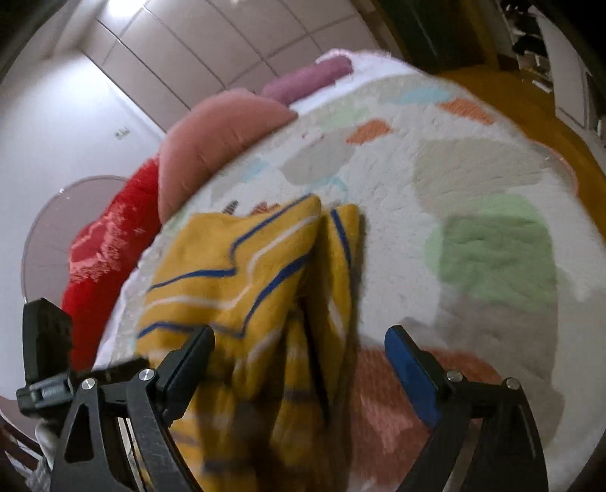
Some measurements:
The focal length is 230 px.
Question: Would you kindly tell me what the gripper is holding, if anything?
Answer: Nothing, its jaws are open

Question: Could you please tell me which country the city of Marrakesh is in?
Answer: Marrakesh is in Morocco.

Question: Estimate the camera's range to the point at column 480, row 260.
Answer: around 10.8 cm

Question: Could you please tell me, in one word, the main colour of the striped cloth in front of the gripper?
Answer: Yellow

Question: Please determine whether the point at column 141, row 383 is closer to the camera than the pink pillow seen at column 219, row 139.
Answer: yes

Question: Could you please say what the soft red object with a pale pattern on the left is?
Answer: It is a pillow or cushion.

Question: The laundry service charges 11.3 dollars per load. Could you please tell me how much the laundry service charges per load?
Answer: 11.3 dollars

